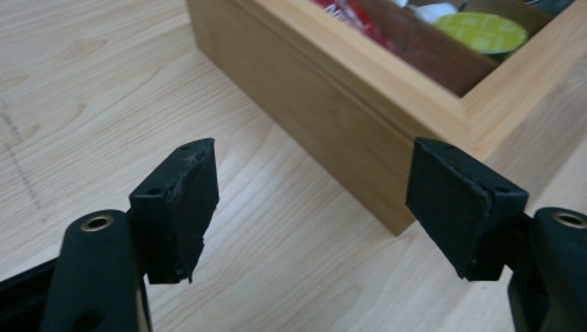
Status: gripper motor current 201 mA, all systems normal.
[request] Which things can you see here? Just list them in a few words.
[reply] Wooden box, red packet, round green-topped item, black gripper fingers, wood-grain surface
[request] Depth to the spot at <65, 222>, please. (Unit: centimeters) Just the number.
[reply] 18.0
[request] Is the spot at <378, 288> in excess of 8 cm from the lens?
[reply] yep
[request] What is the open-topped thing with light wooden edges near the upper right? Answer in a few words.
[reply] A wooden box
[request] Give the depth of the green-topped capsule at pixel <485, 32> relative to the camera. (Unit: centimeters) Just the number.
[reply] 18.1
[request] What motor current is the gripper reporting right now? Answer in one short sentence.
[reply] The gripper motor current is 201 mA.
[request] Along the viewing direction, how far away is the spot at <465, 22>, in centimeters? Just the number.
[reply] 19.0
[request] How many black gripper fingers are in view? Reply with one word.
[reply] Two
